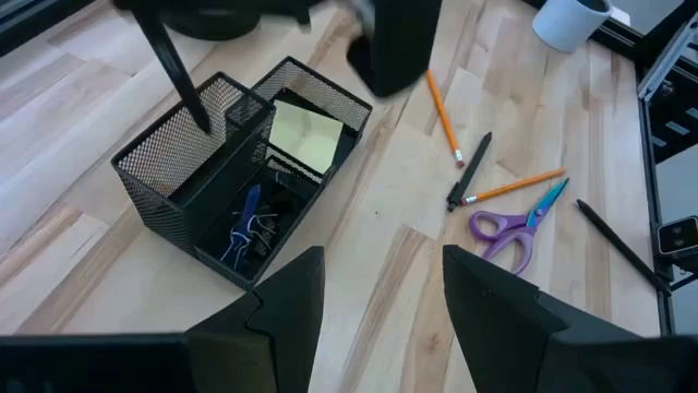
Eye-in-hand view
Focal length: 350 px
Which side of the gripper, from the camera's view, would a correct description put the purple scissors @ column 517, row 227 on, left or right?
Right.
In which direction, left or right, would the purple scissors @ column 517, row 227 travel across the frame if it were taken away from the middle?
Right.
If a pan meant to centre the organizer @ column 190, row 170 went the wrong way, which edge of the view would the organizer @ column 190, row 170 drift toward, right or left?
Left.
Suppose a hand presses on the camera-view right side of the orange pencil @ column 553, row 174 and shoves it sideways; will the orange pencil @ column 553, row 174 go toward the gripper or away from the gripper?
Toward the gripper.
